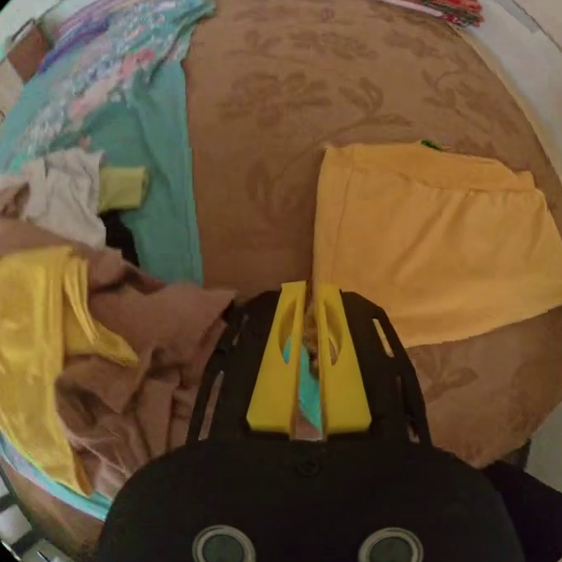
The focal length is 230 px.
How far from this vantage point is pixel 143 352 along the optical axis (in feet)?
0.573

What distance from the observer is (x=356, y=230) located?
11.96 inches

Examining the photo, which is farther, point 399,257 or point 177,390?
point 399,257

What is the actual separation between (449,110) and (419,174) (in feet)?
0.802

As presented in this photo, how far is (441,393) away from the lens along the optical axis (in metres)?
0.267

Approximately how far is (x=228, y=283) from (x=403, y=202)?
0.914ft

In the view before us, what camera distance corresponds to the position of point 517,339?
0.880 ft

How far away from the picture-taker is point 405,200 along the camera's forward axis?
1.005ft

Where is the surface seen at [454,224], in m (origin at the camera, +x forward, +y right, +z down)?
(0.297, 0.272, -0.094)

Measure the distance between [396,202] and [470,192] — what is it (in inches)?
6.55

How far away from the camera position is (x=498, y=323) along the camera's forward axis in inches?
10.76

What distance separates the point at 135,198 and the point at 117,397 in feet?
0.930

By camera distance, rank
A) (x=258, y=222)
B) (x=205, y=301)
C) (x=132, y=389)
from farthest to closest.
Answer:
1. (x=258, y=222)
2. (x=205, y=301)
3. (x=132, y=389)

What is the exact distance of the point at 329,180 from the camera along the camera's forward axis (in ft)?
1.011

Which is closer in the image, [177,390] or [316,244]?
[177,390]

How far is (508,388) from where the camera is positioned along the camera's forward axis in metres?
0.252

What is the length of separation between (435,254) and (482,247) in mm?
103

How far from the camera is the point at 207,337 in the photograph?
0.203 metres

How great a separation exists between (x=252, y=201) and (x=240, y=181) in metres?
0.039

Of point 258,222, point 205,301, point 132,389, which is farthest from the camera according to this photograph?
point 258,222

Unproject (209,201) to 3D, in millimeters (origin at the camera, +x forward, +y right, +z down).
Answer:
(319, -105, -113)

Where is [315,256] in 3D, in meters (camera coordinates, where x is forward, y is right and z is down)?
(0.292, 0.044, -0.032)

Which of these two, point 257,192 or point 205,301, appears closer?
point 205,301
